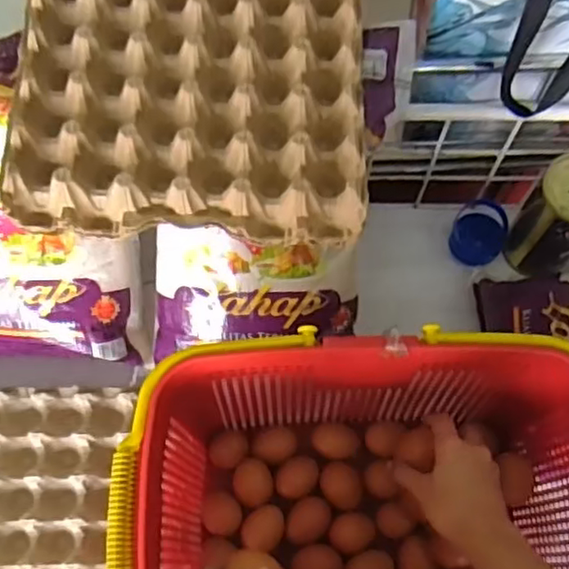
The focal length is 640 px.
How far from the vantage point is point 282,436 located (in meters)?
0.69

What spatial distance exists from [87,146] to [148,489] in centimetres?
30.7

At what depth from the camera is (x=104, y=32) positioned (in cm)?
67.7

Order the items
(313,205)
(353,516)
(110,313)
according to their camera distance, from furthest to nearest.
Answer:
(110,313) > (353,516) > (313,205)

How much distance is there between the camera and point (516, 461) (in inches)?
24.63

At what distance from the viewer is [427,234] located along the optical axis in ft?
2.85

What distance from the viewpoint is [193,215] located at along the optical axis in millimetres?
581

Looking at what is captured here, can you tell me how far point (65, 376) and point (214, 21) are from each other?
17.92 inches

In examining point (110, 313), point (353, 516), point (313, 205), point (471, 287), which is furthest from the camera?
point (471, 287)

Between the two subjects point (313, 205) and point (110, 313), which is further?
point (110, 313)

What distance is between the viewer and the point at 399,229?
86.9 centimetres

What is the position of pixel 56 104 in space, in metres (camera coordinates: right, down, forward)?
(-0.212, -0.160, 0.627)

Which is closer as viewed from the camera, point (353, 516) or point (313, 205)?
point (313, 205)

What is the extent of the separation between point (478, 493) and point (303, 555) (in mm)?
222

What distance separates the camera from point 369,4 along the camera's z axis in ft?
3.40

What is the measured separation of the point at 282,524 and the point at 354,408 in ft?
0.50

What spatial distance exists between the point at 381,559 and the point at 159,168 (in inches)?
17.77

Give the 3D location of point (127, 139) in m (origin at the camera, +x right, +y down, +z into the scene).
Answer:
(-0.139, -0.123, 0.593)

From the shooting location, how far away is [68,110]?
2.064 ft

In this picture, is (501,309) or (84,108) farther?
(501,309)

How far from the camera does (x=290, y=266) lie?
674mm

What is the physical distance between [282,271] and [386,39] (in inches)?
10.21

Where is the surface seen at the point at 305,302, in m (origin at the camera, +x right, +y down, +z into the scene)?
(0.022, 0.023, 0.685)
